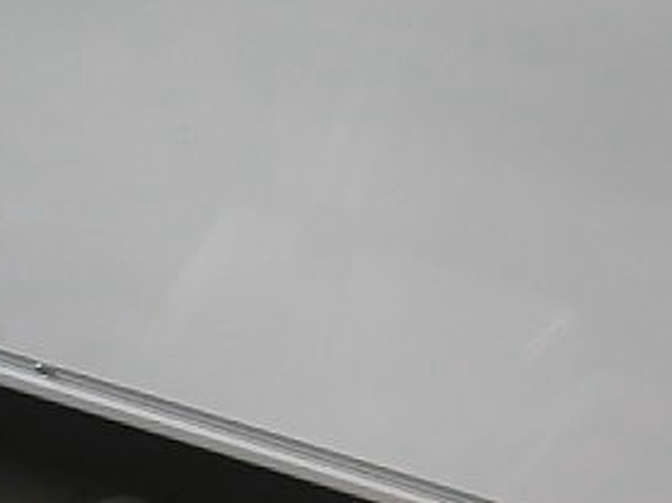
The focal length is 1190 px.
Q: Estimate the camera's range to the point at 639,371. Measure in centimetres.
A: Around 45.4cm.
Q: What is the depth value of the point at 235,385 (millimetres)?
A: Around 526mm.
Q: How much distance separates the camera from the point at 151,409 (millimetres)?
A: Around 546mm.
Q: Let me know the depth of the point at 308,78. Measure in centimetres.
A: Around 45.8cm.
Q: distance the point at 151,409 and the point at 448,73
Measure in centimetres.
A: Around 21.2cm.
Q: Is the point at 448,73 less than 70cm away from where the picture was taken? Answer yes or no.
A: Yes.
